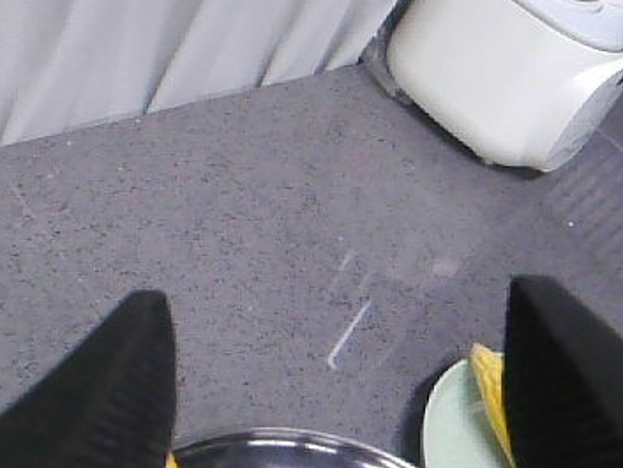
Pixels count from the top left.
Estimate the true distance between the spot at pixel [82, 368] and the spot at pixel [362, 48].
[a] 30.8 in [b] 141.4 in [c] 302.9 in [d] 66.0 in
[a]
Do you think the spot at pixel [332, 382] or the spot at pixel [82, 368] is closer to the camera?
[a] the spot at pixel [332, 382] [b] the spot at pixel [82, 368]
[b]
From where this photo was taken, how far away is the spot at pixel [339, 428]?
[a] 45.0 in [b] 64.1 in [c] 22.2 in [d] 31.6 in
[c]
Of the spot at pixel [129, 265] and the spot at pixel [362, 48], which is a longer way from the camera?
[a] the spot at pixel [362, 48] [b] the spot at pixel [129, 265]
[a]
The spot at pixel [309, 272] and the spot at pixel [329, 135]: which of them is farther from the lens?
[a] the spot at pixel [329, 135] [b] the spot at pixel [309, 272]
[a]
